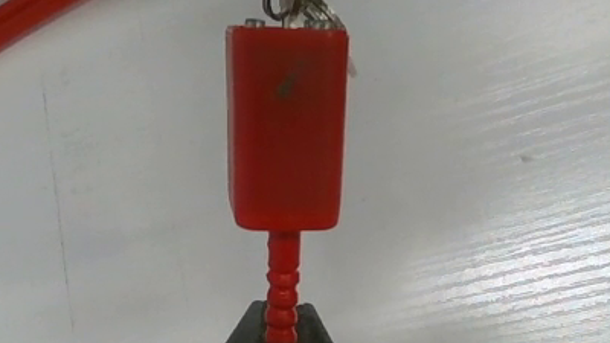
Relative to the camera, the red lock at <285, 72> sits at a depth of 8.5 centimeters.
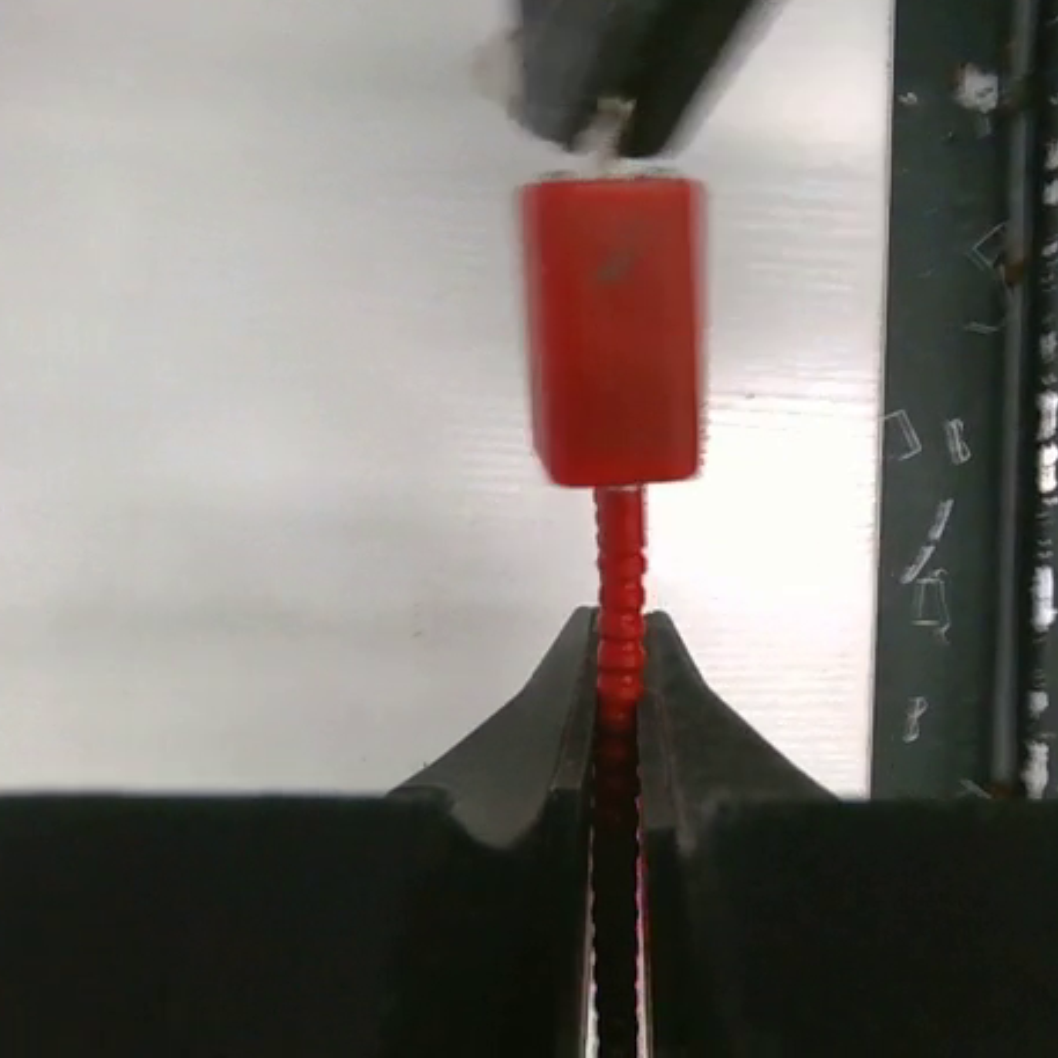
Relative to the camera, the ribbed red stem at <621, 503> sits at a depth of 9.8 centimeters.
